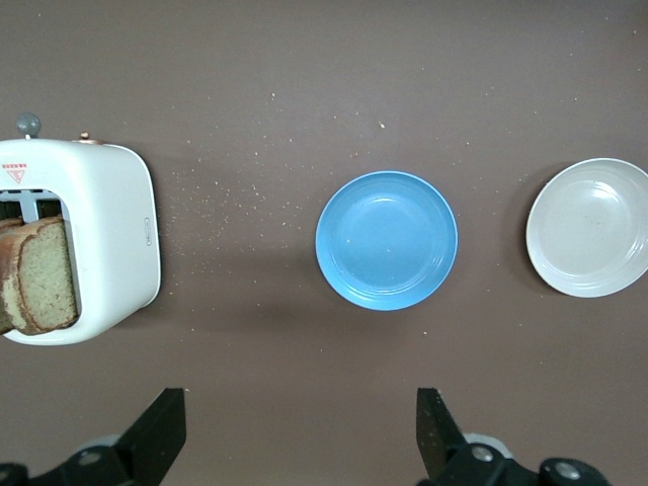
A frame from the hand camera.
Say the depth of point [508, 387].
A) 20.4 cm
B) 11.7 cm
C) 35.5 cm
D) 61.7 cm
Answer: D
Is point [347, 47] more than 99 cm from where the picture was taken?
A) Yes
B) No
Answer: B
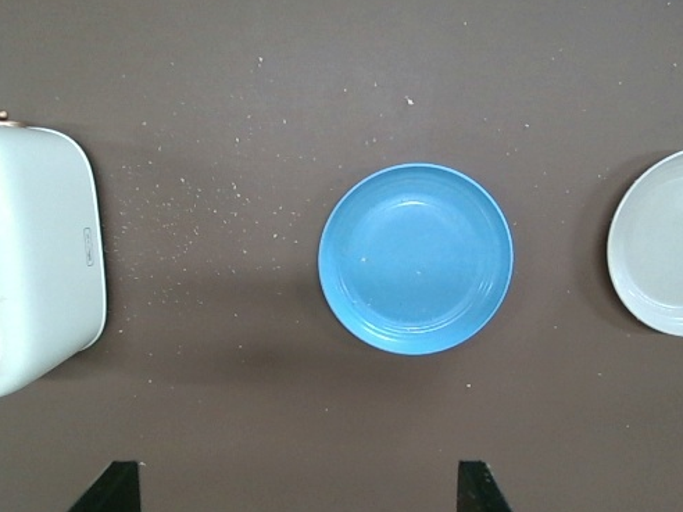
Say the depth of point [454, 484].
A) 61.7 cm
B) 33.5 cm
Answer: A
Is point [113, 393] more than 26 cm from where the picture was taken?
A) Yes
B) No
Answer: A
